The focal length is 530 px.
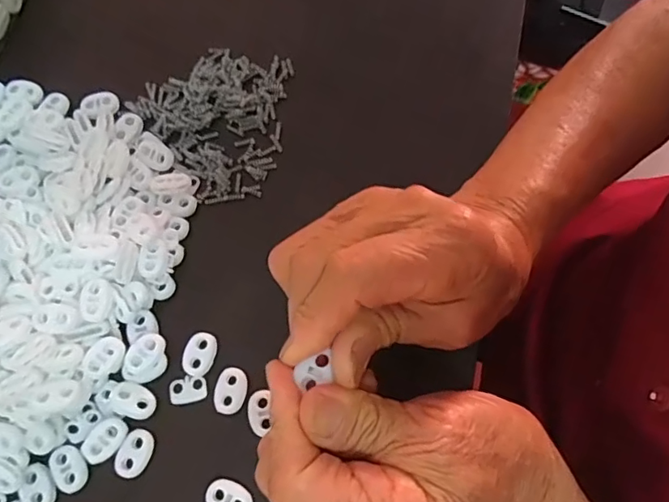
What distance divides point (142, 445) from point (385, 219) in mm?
172

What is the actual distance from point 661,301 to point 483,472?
13.8 centimetres

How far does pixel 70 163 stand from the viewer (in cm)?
30.3

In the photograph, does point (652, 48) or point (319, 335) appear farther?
point (652, 48)

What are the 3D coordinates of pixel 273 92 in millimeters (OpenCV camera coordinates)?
(-37, -97, 327)

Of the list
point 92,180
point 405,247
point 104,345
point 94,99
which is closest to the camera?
point 405,247

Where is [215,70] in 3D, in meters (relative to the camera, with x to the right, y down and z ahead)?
(-0.074, -0.111, 0.329)

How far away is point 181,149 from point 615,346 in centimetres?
26.9

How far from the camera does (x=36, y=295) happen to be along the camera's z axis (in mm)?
265

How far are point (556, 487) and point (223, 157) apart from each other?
23.9 cm

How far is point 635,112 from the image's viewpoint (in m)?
0.272

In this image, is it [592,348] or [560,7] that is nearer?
[592,348]

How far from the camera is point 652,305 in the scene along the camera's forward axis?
25.6 cm

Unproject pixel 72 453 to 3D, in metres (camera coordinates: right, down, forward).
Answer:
(-0.129, 0.099, 0.259)

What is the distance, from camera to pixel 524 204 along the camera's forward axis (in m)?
0.239

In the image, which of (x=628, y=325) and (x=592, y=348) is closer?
(x=628, y=325)

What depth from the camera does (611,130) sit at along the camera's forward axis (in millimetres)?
265

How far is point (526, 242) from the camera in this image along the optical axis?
0.230 metres

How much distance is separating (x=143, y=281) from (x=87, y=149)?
87mm

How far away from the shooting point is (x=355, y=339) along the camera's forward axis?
190 millimetres

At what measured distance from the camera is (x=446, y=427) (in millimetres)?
181

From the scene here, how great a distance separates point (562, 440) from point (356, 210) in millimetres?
208

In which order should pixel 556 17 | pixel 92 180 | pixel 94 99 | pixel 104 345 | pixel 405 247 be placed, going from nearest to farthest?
1. pixel 405 247
2. pixel 104 345
3. pixel 92 180
4. pixel 94 99
5. pixel 556 17
